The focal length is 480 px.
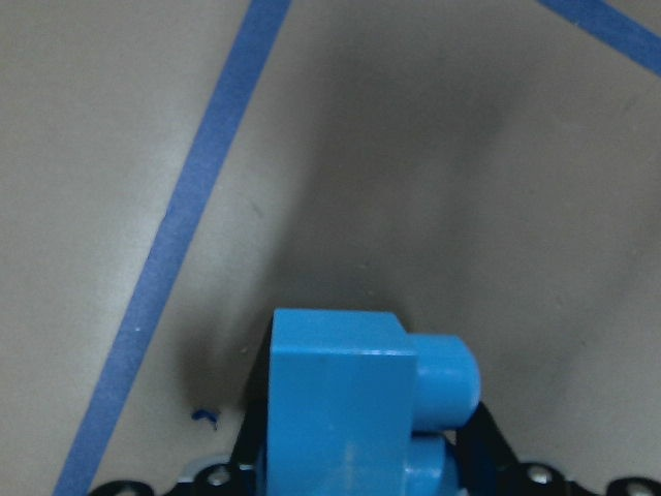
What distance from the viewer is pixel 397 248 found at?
152mm

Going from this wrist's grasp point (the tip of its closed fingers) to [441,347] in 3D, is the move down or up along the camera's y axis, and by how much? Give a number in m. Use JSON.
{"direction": "up", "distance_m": 0.030}

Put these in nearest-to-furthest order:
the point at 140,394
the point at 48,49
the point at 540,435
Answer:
1. the point at 48,49
2. the point at 140,394
3. the point at 540,435

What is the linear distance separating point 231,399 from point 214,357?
0.016 m

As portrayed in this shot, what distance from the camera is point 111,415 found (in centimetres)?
15.1

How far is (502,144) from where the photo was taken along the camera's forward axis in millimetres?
149

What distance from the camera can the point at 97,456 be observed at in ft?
0.503

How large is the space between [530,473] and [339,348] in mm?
52

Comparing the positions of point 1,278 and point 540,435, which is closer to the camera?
point 1,278

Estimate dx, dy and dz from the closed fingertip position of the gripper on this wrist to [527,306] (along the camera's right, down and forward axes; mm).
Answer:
(53, -39, 1)

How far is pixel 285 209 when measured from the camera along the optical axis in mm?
145

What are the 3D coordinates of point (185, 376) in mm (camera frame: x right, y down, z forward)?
(-47, 40, 152)

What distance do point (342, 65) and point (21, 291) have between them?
0.115 m

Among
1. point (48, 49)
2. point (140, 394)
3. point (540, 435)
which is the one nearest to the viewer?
point (48, 49)

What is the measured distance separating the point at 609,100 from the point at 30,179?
0.575 feet

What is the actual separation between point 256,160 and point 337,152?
24 millimetres

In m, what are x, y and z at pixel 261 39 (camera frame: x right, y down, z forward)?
(-0.020, -0.059, 0.135)

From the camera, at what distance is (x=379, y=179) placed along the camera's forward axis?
147 millimetres

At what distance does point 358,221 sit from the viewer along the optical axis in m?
0.149

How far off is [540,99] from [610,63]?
2.5 cm

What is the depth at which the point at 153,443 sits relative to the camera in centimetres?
15.5

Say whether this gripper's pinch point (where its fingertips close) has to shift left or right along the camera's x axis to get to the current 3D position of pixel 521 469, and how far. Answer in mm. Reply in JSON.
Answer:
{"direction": "right", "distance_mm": 31}

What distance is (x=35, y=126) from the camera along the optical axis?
133 mm

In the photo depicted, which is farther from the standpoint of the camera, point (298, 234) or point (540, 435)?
point (540, 435)

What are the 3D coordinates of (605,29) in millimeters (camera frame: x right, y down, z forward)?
(83, -67, 145)

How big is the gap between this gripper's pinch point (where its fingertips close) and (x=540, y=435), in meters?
0.063
